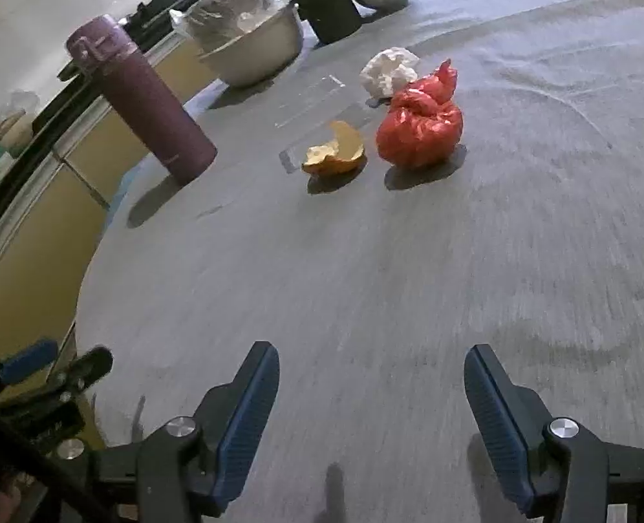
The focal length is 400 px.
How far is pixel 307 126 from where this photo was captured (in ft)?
1.246

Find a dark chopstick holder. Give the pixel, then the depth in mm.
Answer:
[333, 9], 484 mm

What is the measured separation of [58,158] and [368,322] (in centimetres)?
63.6

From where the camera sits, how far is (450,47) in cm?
34.9

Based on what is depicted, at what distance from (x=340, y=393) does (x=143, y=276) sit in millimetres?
257

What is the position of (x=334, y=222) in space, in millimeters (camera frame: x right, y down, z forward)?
(9, -27, 273)

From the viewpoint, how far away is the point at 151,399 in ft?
0.849

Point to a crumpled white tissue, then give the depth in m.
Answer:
(389, 70), 0.317 m

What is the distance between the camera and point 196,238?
1.160 ft

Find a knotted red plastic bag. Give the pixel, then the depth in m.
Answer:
(420, 128), 0.236 m

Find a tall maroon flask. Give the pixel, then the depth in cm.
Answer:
(142, 99), 37.0 cm

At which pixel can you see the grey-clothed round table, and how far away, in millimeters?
[556,209], 188 millimeters

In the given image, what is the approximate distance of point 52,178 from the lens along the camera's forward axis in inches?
21.96

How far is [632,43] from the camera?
0.226m

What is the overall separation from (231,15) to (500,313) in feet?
1.688

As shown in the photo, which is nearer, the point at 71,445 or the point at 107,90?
the point at 71,445

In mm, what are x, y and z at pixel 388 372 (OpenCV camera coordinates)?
(32, 54, 187)

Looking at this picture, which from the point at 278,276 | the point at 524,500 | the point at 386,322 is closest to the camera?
the point at 524,500

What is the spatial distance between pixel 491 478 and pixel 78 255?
2.289 ft

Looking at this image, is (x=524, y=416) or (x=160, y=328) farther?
(x=160, y=328)

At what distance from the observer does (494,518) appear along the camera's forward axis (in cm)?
12.3

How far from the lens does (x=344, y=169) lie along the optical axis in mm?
292

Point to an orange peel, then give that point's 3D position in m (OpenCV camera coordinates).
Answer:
[336, 159], at (0.010, -0.075, 0.286)
